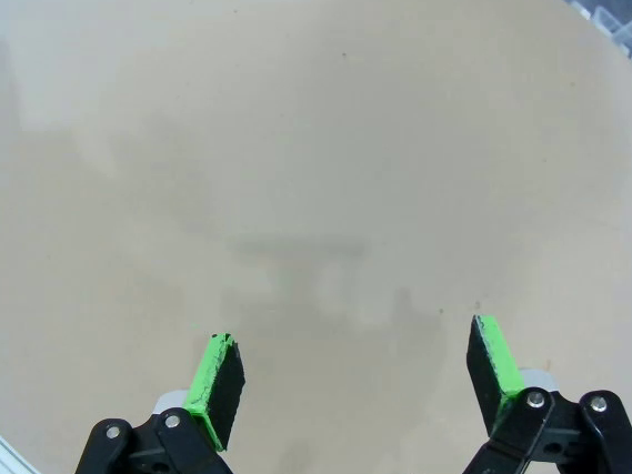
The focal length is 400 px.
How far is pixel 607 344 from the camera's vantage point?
27.0 centimetres

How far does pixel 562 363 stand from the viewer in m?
0.265

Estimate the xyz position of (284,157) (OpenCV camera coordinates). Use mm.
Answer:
(-20, -53, 261)

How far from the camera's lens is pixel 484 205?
10.64 inches

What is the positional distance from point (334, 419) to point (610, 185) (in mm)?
297

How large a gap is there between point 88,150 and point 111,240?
0.068 meters

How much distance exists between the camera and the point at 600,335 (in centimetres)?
27.0

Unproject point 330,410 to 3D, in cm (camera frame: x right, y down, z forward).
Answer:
(1.0, 11.4, 24.8)

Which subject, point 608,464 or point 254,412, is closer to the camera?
point 608,464

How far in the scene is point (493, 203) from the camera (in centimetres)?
27.1

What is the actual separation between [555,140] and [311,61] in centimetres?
20.4

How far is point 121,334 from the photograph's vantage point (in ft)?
0.790

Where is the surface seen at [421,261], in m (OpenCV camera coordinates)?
(0.070, 0.016, 0.262)

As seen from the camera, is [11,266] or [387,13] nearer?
[11,266]

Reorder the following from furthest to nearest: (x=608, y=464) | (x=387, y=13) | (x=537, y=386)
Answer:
(x=387, y=13) > (x=537, y=386) > (x=608, y=464)

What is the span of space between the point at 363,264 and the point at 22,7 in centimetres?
37.6

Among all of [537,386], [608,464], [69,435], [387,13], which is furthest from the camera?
[387,13]

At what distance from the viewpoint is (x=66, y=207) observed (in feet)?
0.801

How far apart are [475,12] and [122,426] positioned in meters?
0.363

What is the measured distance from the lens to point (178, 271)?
24.8 centimetres

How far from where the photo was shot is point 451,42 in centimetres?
28.2

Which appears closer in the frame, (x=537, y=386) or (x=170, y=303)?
(x=537, y=386)

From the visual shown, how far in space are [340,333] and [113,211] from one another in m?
0.171
